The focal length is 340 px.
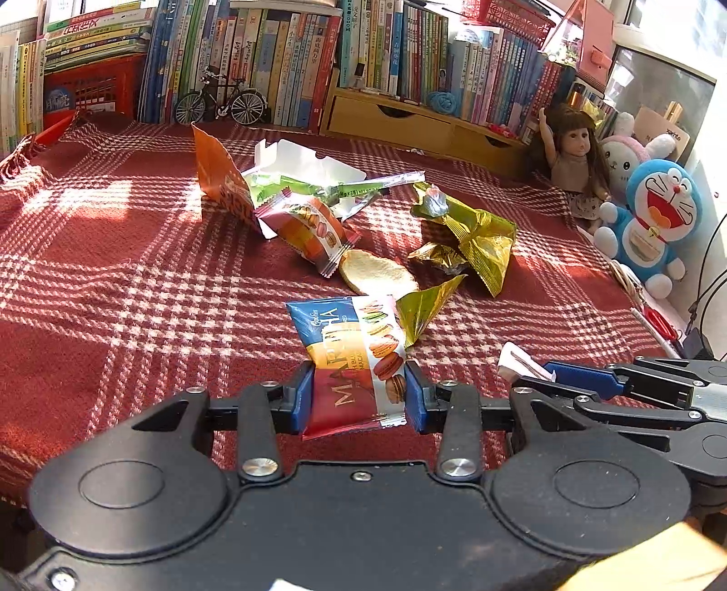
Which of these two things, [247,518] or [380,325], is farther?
[380,325]

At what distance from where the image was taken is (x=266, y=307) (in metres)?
0.234

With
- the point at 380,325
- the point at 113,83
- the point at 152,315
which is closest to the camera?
the point at 380,325

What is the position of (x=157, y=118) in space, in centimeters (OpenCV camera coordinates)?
(-37.7, -31.1, 48.8)

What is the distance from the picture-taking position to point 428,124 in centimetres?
60.1

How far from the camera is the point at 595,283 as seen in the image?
40.3 cm

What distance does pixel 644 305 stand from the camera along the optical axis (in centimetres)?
40.9

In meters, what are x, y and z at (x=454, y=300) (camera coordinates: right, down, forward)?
(0.081, 0.012, 0.287)

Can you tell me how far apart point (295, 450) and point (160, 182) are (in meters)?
0.321

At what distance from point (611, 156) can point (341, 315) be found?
744mm

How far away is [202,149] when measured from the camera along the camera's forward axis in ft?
0.862

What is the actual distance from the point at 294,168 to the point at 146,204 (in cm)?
16.5

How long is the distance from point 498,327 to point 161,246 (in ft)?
0.975

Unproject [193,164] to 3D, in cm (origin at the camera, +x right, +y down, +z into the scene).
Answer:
(-21.1, -15.4, 37.0)

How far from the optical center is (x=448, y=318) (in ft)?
0.898

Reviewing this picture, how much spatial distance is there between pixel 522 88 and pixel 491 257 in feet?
1.822

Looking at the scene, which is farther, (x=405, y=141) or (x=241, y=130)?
(x=405, y=141)

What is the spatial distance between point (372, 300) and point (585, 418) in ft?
0.366

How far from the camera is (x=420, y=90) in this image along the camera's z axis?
24.21 inches

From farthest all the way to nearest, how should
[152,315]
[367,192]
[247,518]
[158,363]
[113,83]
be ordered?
1. [113,83]
2. [367,192]
3. [152,315]
4. [158,363]
5. [247,518]

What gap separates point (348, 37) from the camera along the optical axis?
511mm

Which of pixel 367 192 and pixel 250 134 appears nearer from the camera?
pixel 367 192

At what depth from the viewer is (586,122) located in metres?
0.509
